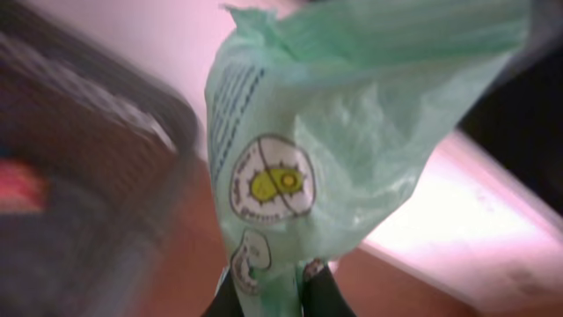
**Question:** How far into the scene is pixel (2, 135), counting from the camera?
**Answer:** 44 centimeters or so.

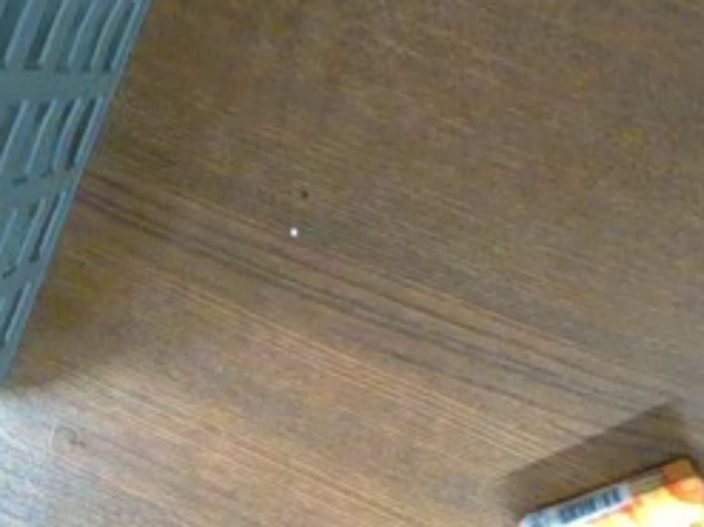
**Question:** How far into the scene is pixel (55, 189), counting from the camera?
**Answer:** 35 centimeters or so.

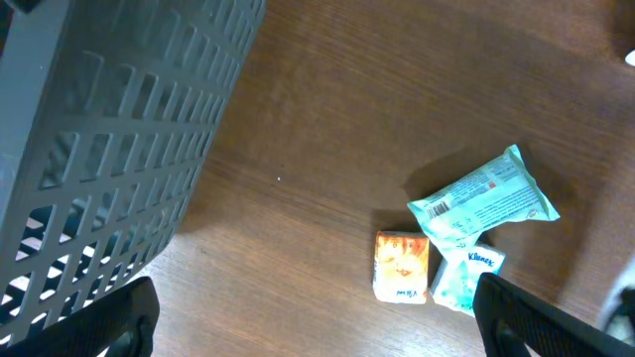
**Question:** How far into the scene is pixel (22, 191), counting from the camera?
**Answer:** 13 centimeters or so.

